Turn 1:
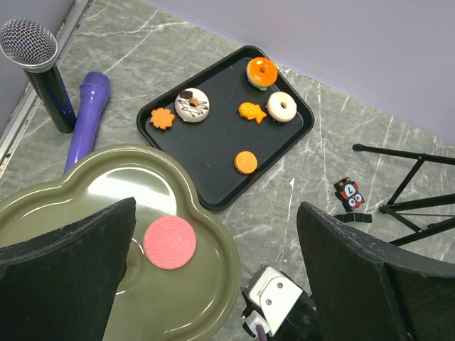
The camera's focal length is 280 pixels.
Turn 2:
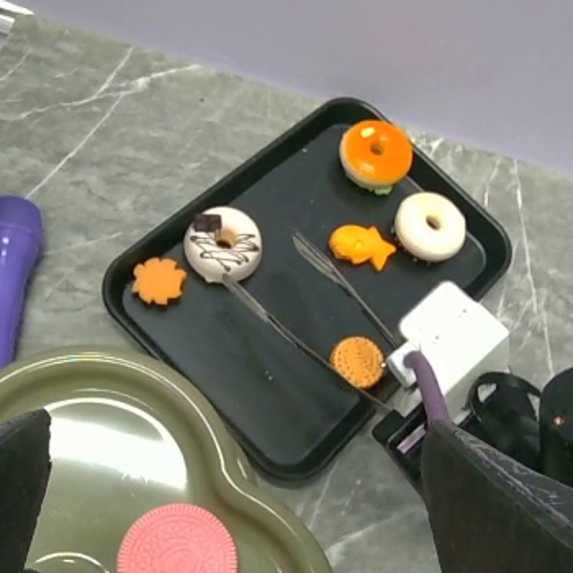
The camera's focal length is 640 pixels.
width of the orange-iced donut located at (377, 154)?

around 7.2 cm

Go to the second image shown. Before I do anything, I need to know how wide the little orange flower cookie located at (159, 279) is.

around 4.2 cm

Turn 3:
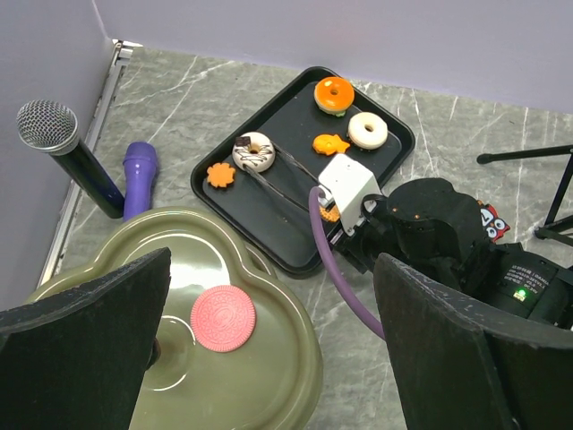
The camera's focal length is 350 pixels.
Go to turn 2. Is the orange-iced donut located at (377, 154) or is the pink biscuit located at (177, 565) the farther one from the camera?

the orange-iced donut

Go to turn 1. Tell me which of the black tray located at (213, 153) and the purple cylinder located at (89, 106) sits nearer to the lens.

the purple cylinder

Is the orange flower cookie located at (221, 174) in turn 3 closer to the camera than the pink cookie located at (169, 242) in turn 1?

no

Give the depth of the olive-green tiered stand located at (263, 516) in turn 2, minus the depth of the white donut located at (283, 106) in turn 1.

-37.8 cm

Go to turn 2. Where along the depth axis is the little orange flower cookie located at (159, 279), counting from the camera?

around 54.2 cm

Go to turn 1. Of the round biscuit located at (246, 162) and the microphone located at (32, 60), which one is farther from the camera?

the round biscuit

